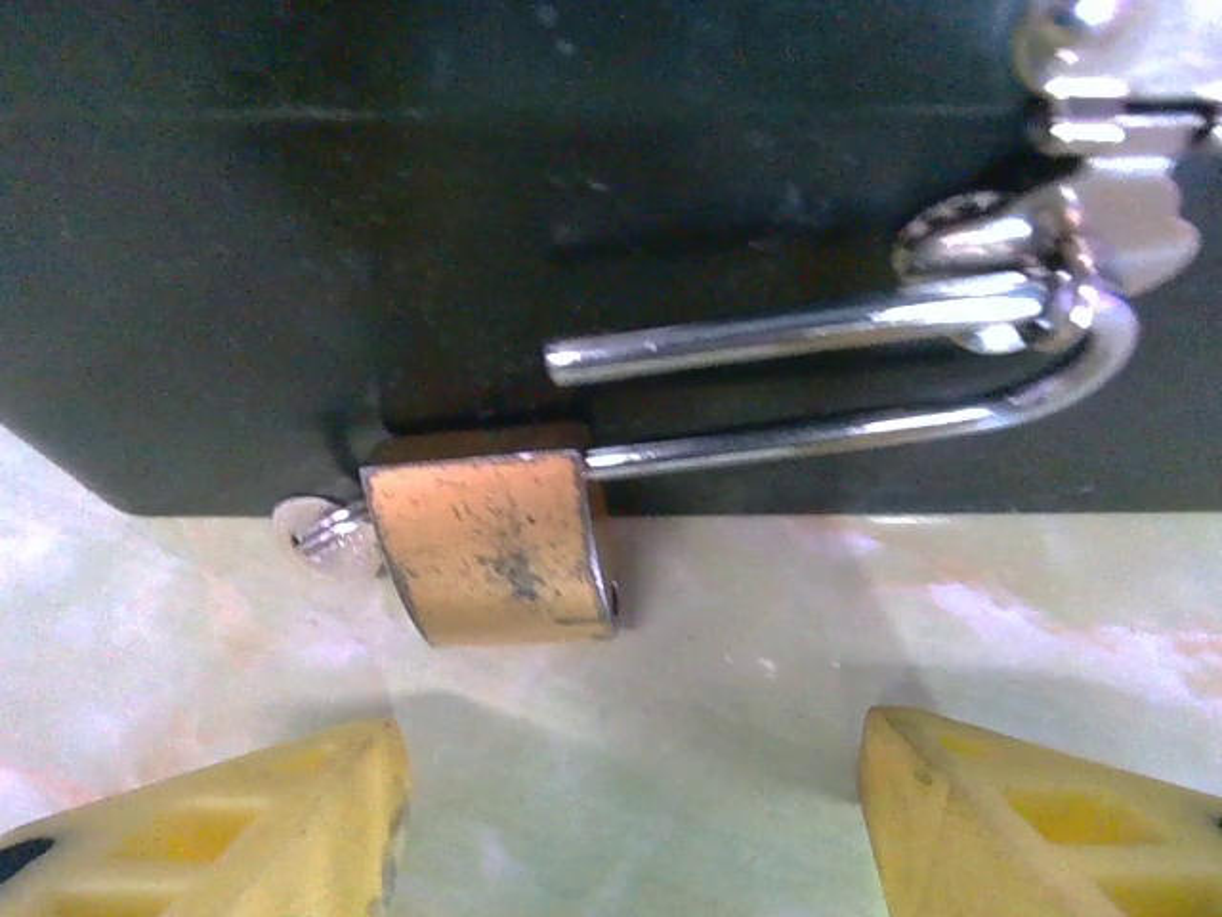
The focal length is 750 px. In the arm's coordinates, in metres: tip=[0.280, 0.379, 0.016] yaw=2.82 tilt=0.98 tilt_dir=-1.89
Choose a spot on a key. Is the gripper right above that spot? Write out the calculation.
Key: pixel (321, 533)
Spot straight below the gripper: (631, 757)
Gap right in the picture ≈ -0.044 m
Gap up in the picture ≈ 0.031 m
Picture right, in the arm's axes = (cos(yaw), sin(yaw)) = (cos(2.82), sin(2.82)) = (-0.949, 0.316)
Picture up, in the arm's axes = (-sin(yaw), cos(yaw)) = (-0.316, -0.949)
Move = gap right * picture right + gap up * picture up = -0.044 * (-0.949, 0.316) + 0.031 * (-0.316, -0.949) = (0.032, -0.043) m
Goal = tip + move = (0.280, 0.379) + (0.032, -0.043) = (0.312, 0.336) m
Distance to move = sqrt(0.032^2 + (-0.043)^2) = 0.054 m
Lined up (within 0.02 m)? 0.054 >= 0.02, so no
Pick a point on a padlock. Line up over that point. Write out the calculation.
Padlock: pixel (493, 551)
Spot straight below the gripper: (631, 757)
Gap right in the picture ≈ -0.015 m
Gap up in the picture ≈ 0.020 m
Picture right, in the arm's axes = (cos(yaw), sin(yaw)) = (cos(2.82), sin(2.82)) = (-0.949, 0.316)
Picture up, in the arm's axes = (-sin(yaw), cos(yaw)) = (-0.316, -0.949)
Move = gap right * picture right + gap up * picture up = -0.015 * (-0.949, 0.316) + 0.020 * (-0.316, -0.949) = (0.008, -0.024) m
Goal = tip + move = (0.280, 0.379) + (0.008, -0.024) = (0.288, 0.355) m
Distance to move = sqrt(0.008^2 + (-0.024)^2) = 0.025 m
Lined up before moving (within 0.02 m)? 0.025 >= 0.02, so no
